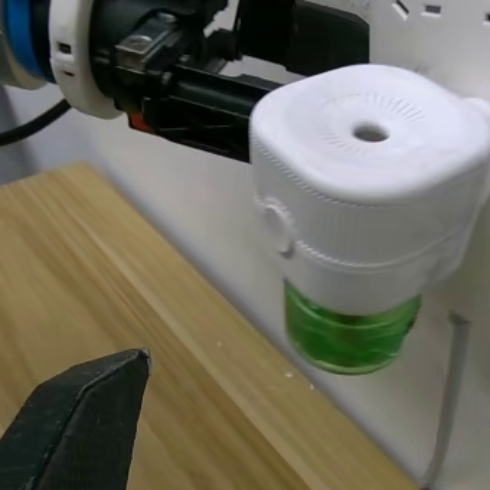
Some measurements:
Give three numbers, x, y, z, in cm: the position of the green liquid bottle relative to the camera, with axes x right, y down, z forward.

1.4, 1.2, 16.4

